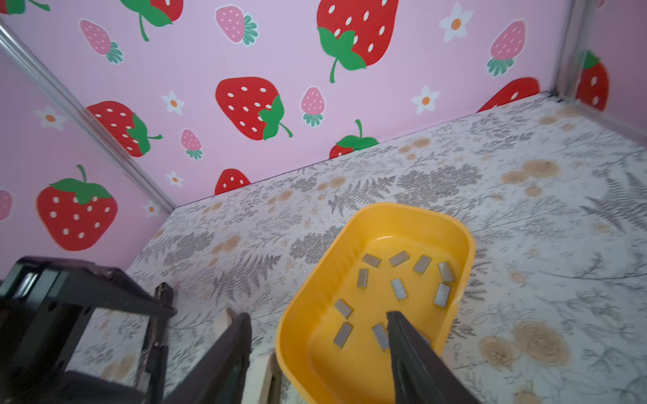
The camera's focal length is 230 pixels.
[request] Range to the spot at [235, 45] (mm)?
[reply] About 545 millimetres from the camera.
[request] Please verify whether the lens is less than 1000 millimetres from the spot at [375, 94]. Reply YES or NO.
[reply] YES
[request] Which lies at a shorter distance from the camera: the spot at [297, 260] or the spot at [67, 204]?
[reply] The spot at [297, 260] is in front.
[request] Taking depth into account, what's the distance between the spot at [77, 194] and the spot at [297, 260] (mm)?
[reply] ~687 millimetres
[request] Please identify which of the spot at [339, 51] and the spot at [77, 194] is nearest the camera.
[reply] Pretty sure it's the spot at [339, 51].
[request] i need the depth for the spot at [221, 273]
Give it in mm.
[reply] Its depth is about 482 millimetres.
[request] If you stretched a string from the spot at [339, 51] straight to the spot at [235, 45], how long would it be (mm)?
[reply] I get 250 millimetres.
